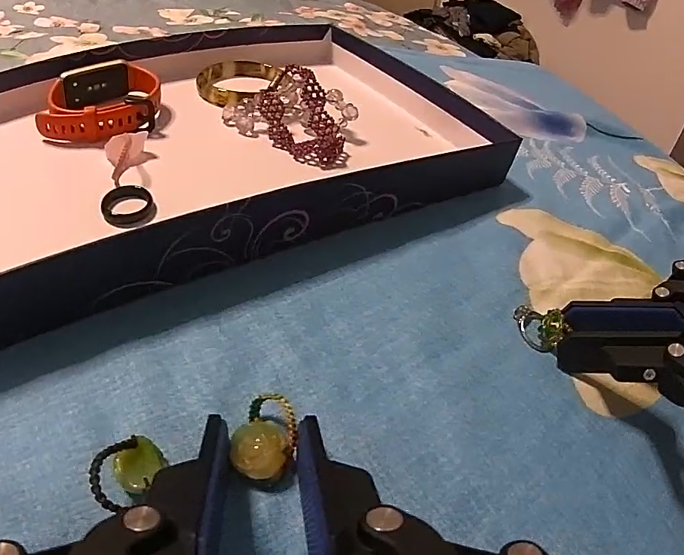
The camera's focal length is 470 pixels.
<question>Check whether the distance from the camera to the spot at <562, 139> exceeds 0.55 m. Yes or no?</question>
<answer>No</answer>
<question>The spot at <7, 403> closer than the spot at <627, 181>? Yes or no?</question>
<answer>Yes</answer>
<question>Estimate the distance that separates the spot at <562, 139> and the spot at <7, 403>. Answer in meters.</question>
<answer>0.410</answer>
